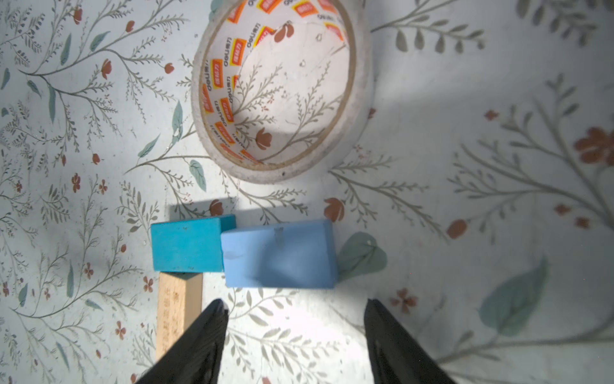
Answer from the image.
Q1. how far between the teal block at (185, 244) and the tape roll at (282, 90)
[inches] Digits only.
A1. 4.1

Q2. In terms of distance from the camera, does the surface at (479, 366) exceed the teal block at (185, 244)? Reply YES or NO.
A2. NO.

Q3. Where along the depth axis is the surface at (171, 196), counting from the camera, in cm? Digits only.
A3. 15.8

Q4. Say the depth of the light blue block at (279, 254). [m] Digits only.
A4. 0.108

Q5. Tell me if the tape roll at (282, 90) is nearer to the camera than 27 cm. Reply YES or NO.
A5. YES.

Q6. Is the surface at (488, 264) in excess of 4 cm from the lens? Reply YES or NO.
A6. YES.

